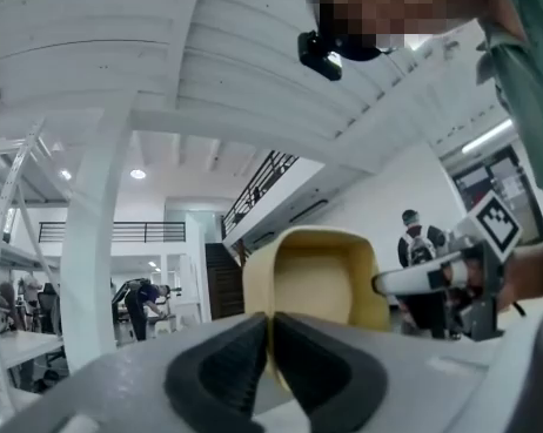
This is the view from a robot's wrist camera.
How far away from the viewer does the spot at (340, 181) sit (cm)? I'd say 351.3 centimeters.
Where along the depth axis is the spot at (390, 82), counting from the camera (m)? Around 1.497 meters.
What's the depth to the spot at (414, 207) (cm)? That's 250.5 centimeters.
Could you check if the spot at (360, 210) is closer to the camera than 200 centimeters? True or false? false
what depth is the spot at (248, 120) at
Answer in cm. 167.3 centimeters.
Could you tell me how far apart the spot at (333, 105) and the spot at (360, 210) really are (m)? It comes to 2.232 meters.
